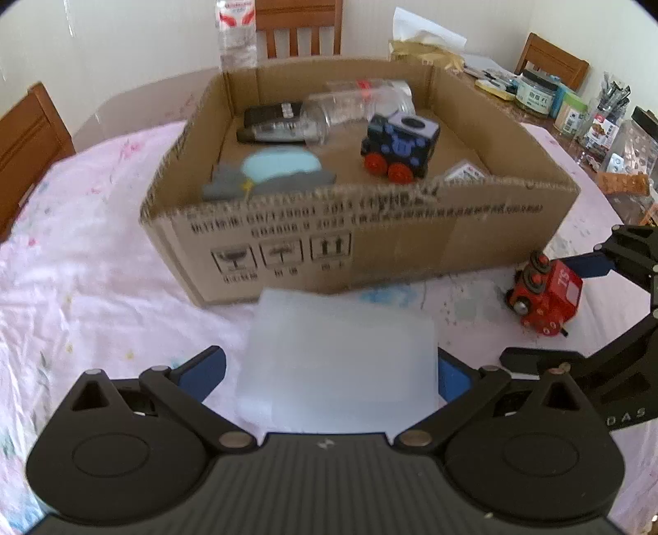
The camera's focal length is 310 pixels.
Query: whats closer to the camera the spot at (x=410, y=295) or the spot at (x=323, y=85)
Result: spot at (x=410, y=295)
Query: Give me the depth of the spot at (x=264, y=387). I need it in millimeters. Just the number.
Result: 115
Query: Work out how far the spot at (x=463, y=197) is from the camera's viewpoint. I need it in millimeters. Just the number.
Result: 132
